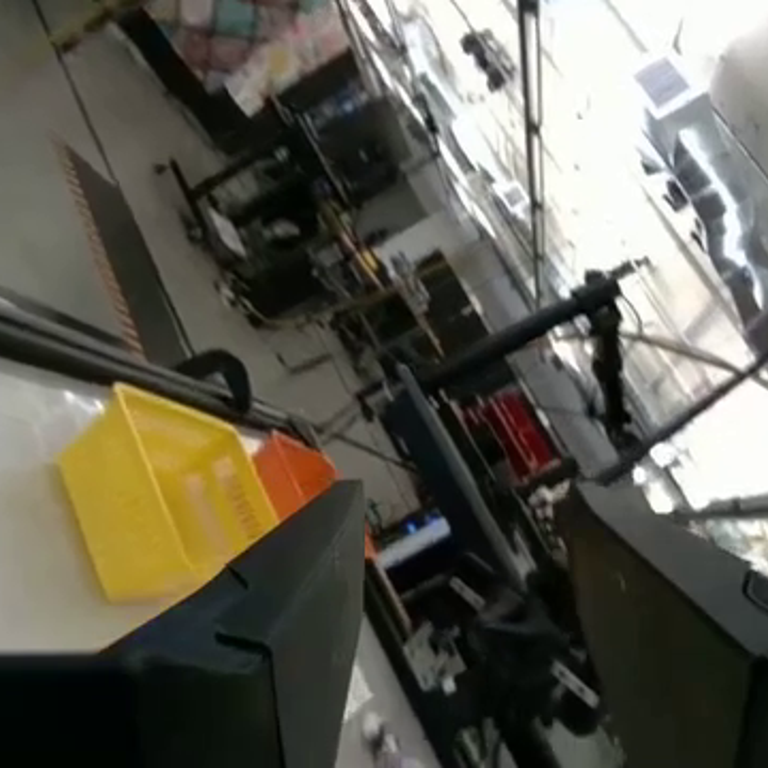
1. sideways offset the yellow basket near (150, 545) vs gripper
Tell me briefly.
14.3 cm left, approximately.
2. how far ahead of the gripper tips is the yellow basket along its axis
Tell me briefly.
Still 21.0 cm.
